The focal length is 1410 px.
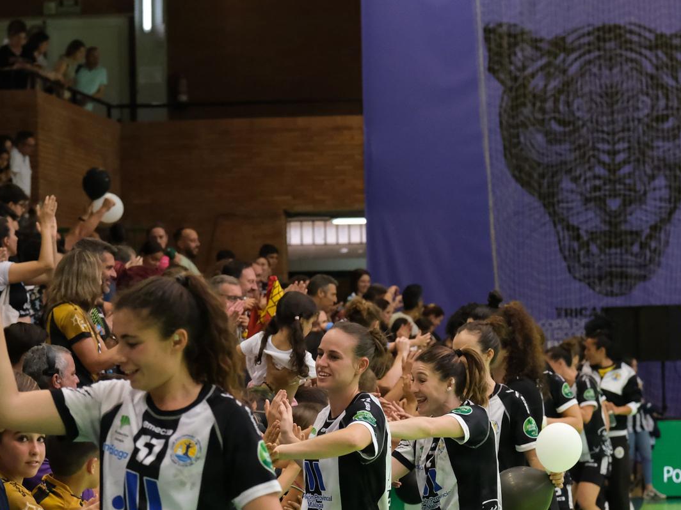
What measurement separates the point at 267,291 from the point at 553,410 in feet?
11.4

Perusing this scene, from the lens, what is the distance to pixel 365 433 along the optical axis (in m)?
5.06

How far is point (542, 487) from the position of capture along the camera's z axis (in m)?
6.63

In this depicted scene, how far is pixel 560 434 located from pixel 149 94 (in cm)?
1697

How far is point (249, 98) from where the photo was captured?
23902 mm

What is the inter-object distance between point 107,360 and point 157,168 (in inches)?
616

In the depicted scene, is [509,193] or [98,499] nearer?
[98,499]

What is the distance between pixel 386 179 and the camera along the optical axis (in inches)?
728

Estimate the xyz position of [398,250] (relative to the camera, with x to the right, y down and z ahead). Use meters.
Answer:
(0.75, -0.05, 18.31)

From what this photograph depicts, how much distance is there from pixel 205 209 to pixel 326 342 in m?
16.6

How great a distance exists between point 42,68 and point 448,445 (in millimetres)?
13805

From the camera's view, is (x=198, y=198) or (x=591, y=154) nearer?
(x=591, y=154)

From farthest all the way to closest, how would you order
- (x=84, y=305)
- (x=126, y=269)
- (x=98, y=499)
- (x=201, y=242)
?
(x=201, y=242)
(x=126, y=269)
(x=84, y=305)
(x=98, y=499)

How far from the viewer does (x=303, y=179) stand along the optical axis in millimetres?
21864

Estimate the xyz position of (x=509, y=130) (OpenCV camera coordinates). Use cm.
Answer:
(217, -160, 1835)

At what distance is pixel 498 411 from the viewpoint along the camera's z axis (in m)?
6.76

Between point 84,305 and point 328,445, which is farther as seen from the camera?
point 84,305

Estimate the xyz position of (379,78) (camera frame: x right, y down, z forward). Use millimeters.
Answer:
(511, -2311, 18560)

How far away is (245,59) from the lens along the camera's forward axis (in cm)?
2388

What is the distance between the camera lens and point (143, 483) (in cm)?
353

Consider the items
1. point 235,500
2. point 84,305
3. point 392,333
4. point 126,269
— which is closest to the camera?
point 235,500

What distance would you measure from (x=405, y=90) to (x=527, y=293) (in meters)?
3.08

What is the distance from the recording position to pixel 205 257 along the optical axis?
21643 millimetres
